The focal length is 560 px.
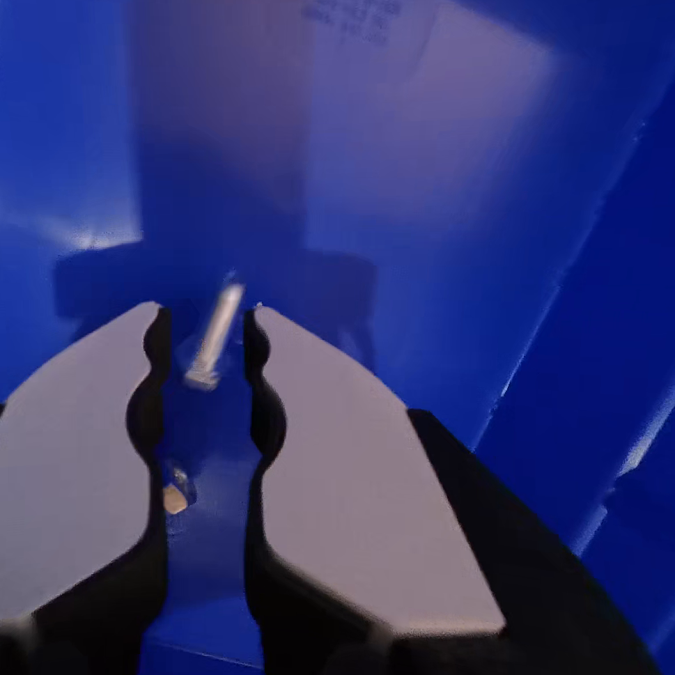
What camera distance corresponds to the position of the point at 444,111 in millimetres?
173

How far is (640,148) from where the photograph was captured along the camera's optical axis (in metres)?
0.188

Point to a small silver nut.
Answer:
(176, 490)

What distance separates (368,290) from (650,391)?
0.076 m

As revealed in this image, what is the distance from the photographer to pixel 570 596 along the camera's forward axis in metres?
0.073

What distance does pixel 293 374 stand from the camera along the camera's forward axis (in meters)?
0.102

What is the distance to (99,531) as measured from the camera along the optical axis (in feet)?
0.217

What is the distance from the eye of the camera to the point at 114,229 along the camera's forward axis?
0.158 meters

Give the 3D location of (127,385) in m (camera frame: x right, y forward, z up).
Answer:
(-0.037, 0.092, -0.008)

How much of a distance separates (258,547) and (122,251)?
0.387ft

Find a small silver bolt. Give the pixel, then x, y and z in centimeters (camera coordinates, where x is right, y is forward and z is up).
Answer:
(214,338), at (-3.0, 12.7, 0.0)

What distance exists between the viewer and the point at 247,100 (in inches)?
6.22

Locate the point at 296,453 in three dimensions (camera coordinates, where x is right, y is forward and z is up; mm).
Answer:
(-7, 85, -18)

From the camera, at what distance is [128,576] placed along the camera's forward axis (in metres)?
0.063
